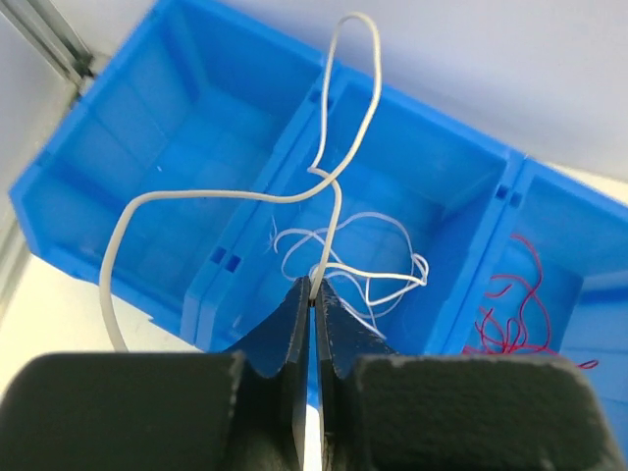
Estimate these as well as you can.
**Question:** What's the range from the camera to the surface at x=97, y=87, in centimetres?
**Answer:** 27.6 cm

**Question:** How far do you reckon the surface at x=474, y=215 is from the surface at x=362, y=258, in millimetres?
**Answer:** 113 mm

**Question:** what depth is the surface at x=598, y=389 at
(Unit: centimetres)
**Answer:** 29.8 cm

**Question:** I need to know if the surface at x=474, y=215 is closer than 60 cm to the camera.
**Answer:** yes

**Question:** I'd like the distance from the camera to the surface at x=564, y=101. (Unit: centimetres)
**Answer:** 32.2 cm

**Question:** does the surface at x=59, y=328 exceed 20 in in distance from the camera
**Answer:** no

